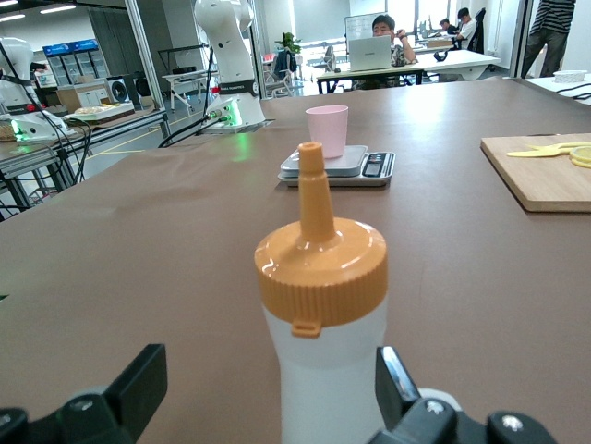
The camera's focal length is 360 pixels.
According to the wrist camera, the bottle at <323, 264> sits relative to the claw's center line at 5.0 centimetres up.
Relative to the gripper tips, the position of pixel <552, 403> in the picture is lower.
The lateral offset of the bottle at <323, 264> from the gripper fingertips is 2.0 centimetres to the right.
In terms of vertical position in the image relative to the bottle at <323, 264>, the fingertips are further down.
